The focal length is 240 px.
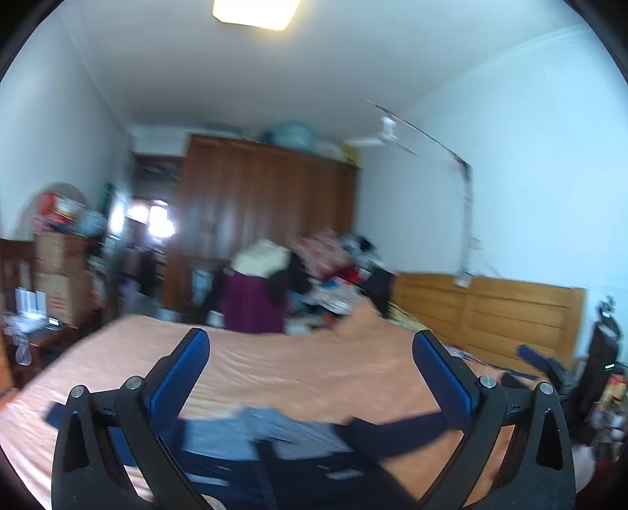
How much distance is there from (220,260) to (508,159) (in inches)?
95.73

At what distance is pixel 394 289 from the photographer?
1.848 meters

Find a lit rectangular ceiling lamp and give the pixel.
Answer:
[257,14]

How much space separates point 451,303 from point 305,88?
6.541 feet

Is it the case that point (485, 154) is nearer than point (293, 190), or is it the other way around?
point (485, 154)

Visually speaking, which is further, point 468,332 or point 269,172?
point 269,172

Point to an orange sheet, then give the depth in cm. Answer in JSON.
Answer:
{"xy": [298, 369], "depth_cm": 86.9}

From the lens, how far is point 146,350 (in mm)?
709

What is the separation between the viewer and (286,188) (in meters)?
2.465

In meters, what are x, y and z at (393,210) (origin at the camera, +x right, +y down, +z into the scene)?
(0.715, -0.461, 2.028)

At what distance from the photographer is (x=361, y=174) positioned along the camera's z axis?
2562 millimetres

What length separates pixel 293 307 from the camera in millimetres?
1909

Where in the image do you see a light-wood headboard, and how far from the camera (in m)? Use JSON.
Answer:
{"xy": [487, 314], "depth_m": 1.040}

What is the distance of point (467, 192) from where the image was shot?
4.206ft

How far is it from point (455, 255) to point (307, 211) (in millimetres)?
1647

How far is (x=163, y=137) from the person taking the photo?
6.678 feet

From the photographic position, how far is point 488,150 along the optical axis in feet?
3.593

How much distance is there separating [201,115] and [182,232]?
1236 millimetres

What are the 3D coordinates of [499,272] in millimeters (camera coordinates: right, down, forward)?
(1039, 55, 1049)

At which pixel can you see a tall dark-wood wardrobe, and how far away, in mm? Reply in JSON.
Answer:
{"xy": [267, 219], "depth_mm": 2403}

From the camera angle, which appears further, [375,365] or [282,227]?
[282,227]
